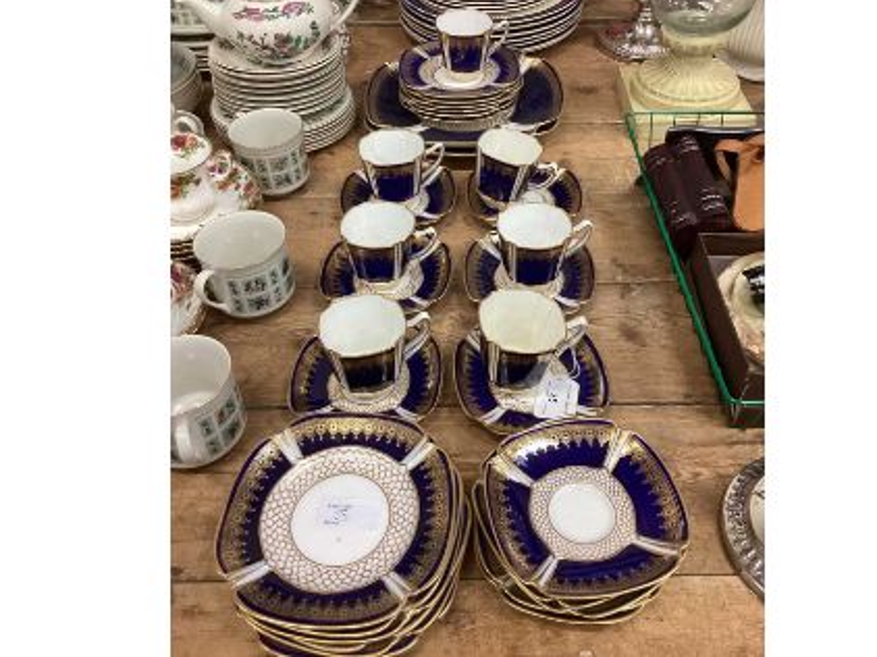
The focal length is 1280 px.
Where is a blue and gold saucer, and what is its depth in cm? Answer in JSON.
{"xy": [520, 404], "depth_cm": 104.0}
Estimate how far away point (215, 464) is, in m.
1.02
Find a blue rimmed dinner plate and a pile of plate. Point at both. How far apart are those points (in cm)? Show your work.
Blue rimmed dinner plate: pixel (337, 522), depth ≈ 93.7 cm
Pile of plate: pixel (578, 522), depth ≈ 94.4 cm
Gap in the image plane ≈ 17.7 cm
Depth gap = 94.4 - 93.7 = 0.7 cm
Total distance = sqrt(gap in the image plane^2 + depth gap^2) = sqrt(17.7^2 + 0.7^2) = 17.7 cm
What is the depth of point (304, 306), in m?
1.17
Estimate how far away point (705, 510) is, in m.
0.99
